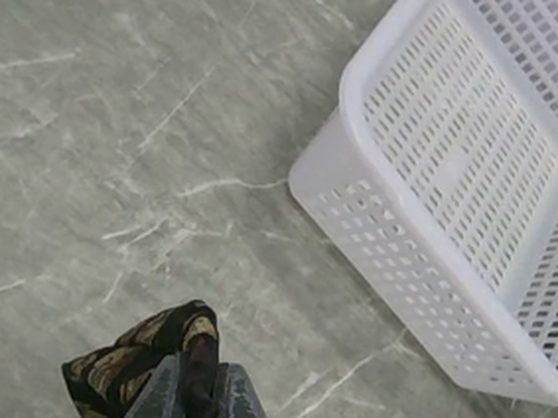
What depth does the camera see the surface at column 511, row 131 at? Depth: 0.650 m.
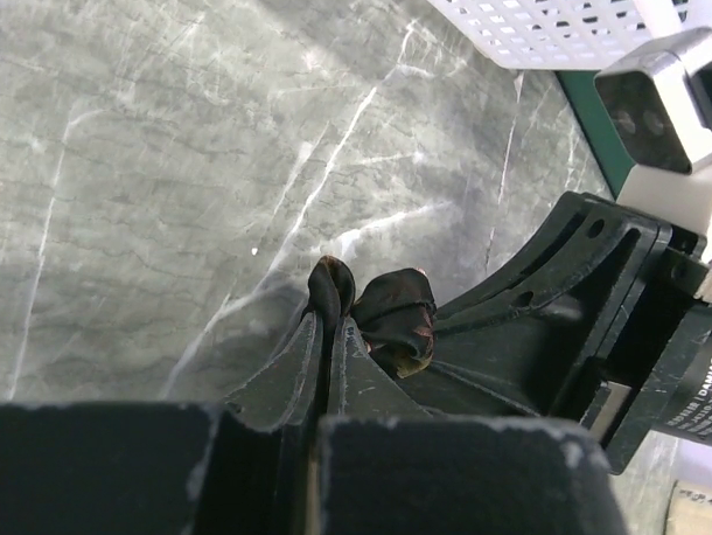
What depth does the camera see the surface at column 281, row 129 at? Depth: 0.180 m.
